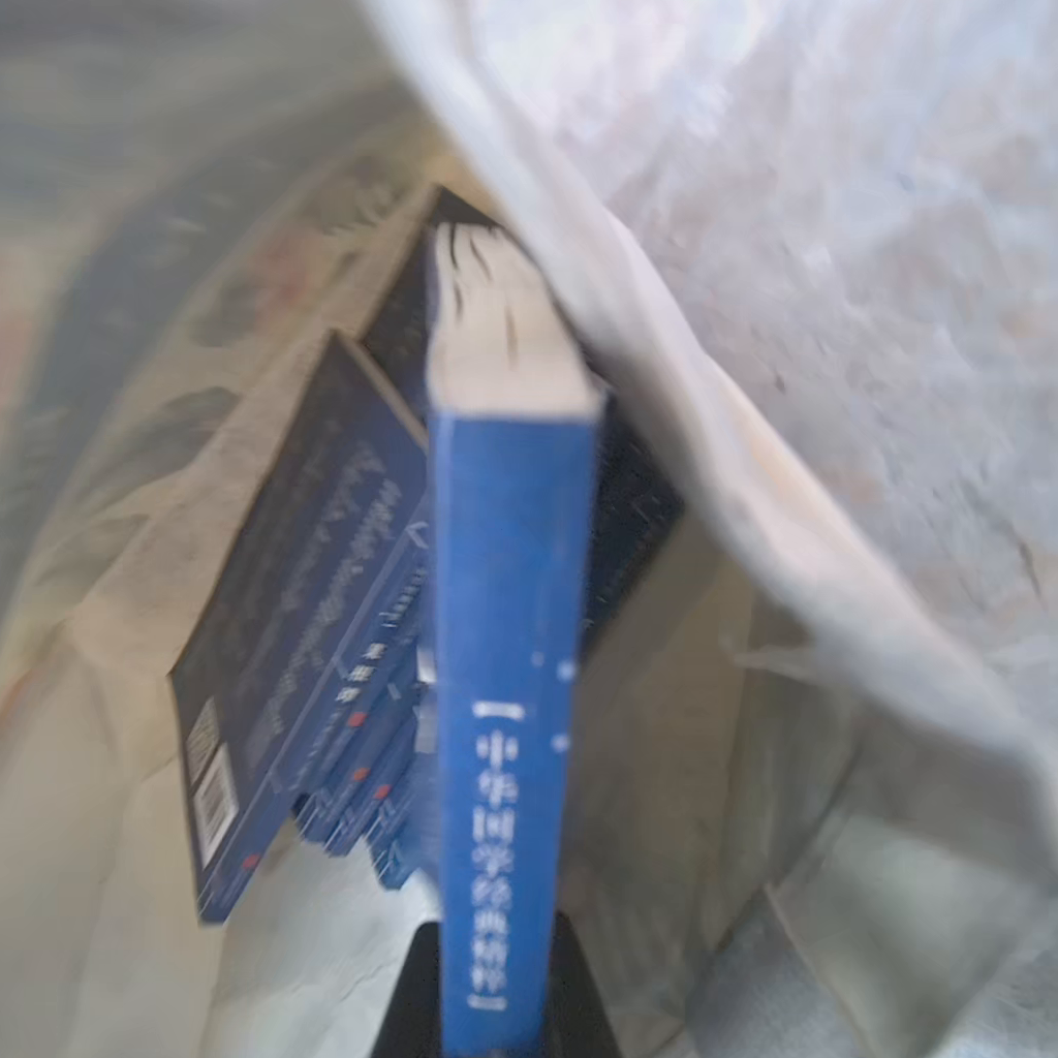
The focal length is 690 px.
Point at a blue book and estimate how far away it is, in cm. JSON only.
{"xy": [523, 492], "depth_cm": 5.3}
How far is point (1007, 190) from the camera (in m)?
0.182
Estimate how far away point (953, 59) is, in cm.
20.2
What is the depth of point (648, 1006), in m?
0.189
